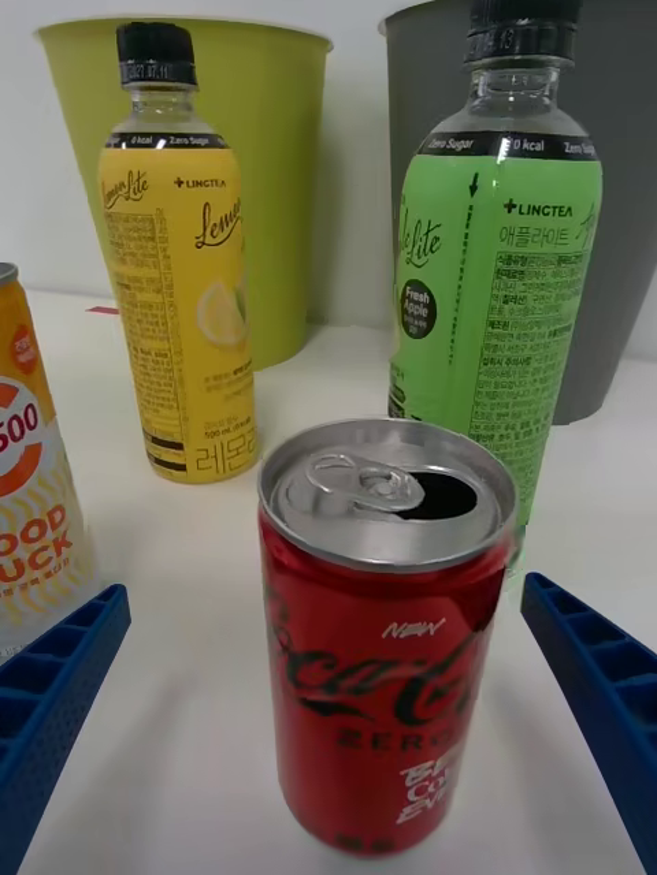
**Determine the physical width of the red can at (383, 576). Report lengths in centimeters.**
4.5 centimeters

**Along its longest axis, how long is the red can at (383, 576) (centimeters)?**
10.9 centimeters

**Order the red can at (383, 576) and the orange can at (47, 561) by distance to the camera: which is closest?**
the red can

